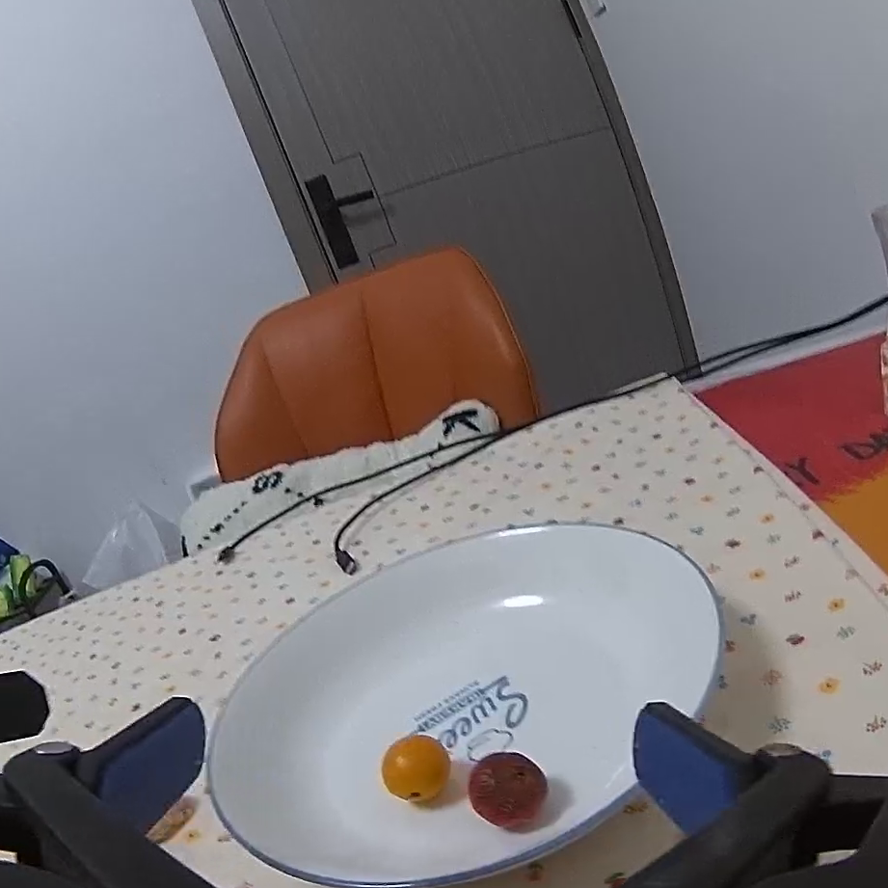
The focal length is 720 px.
the small yellow round fruit at <414, 766>, width
A rough figure will do.
25 mm
what depth is the plate at
A rough figure will do.
320 mm
Compute the norm of the vector from the red fruit at <510, 789> to the small yellow round fruit at <414, 766>. A rough figure will do.
41 mm
